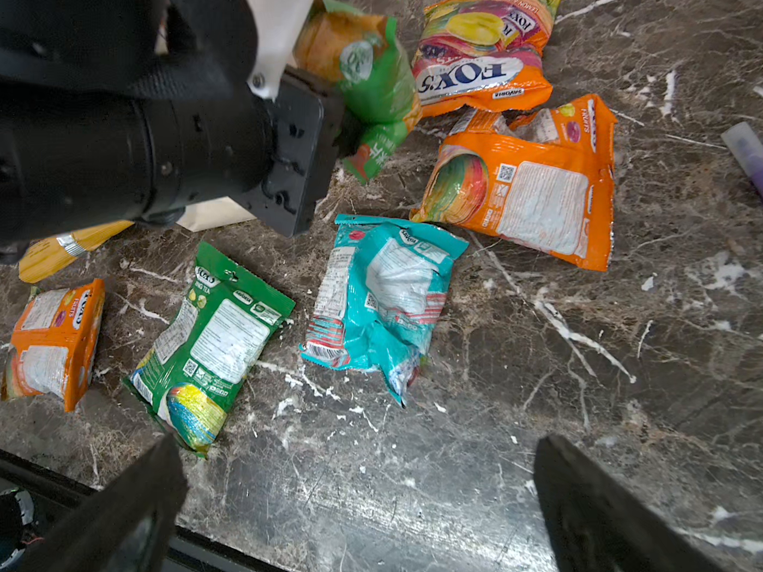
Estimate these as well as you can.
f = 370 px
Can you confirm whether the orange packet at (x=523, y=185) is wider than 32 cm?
no
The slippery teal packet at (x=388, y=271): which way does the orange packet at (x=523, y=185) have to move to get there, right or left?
left
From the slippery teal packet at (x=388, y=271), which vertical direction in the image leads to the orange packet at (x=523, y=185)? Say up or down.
up
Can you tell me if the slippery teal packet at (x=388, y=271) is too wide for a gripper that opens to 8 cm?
yes
